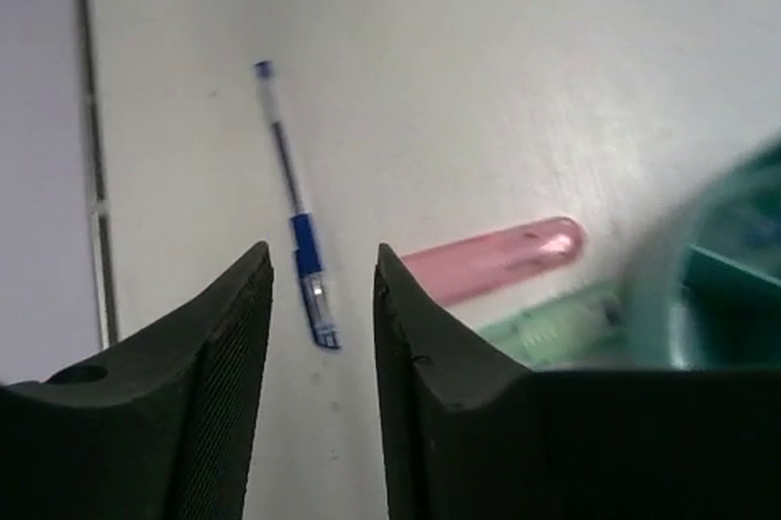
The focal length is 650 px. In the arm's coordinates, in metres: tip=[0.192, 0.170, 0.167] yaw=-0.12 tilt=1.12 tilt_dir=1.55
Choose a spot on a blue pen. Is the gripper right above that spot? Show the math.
Blue pen: at (309, 264)
Spot straight below the gripper: (401, 297)
Gap right in the image ≈ -0.044 m
Gap up in the image ≈ 0.016 m
Image right, in the arm's axes = (cos(yaw), sin(yaw)) = (cos(-0.12), sin(-0.12)) = (0.993, -0.120)
Image up, in the arm's axes = (-sin(yaw), cos(yaw)) = (0.120, 0.993)
Move = gap right * image right + gap up * image up = -0.044 * (0.993, -0.120) + 0.016 * (0.120, 0.993) = (-0.042, 0.021) m
Target = tip + move = (0.192, 0.170) + (-0.042, 0.021) = (0.150, 0.191) m
Length of the move = sqrt((-0.042)^2 + 0.021^2) = 0.047 m
Lined up (within 0.02 m)? 0.047 >= 0.02, so no
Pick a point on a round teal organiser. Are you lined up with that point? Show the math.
Round teal organiser: at (753, 276)
Spot straight below the gripper: (401, 297)
Gap right in the image ≈ 0.115 m
Gap up in the image ≈ 0.001 m
Image right, in the arm's axes = (cos(yaw), sin(yaw)) = (cos(-0.12), sin(-0.12)) = (0.993, -0.120)
Image up, in the arm's axes = (-sin(yaw), cos(yaw)) = (0.120, 0.993)
Move = gap right * image right + gap up * image up = 0.115 * (0.993, -0.120) + 0.001 * (0.120, 0.993) = (0.114, -0.013) m
Target = tip + move = (0.192, 0.170) + (0.114, -0.013) = (0.306, 0.157) m
Length of the move = sqrt(0.114^2 + (-0.013)^2) = 0.115 m
Lined up (within 0.02 m)? 0.115 >= 0.02, so no
